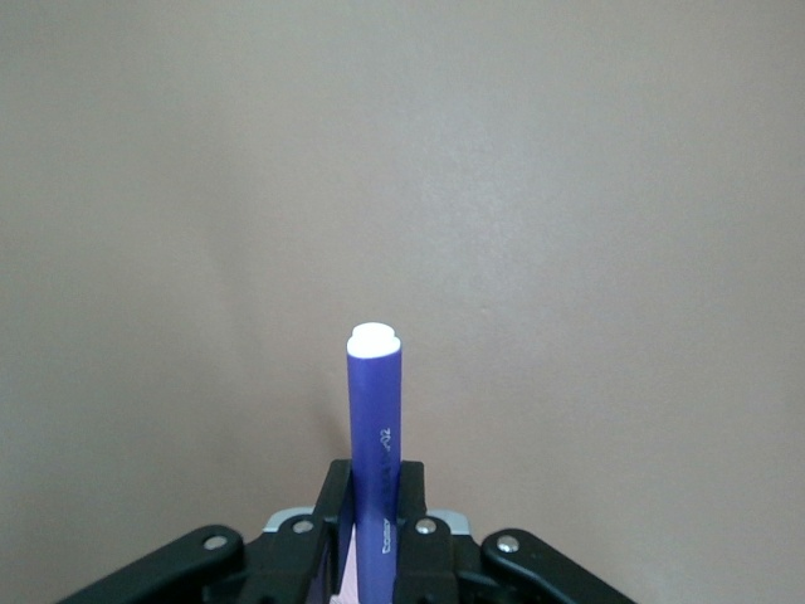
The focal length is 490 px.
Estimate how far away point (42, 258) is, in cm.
33.8
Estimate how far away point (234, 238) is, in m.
0.34
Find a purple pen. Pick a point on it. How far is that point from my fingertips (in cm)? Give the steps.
Where the fingertips would meet: pixel (375, 491), depth ≈ 16.4 cm
Purple pen: pixel (375, 429), depth ≈ 13.9 cm
Forward = object depth - fingertip depth = 13.9 - 16.4 = -2.5 cm
Right of the fingertips ≈ 0.2 cm
Down from the fingertips ≈ -2.8 cm
Total distance = √(forward² + right² + down²) = √((-2.5)² + 0.2² + (-2.8)²) = 3.8 cm
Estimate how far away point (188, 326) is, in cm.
33.6
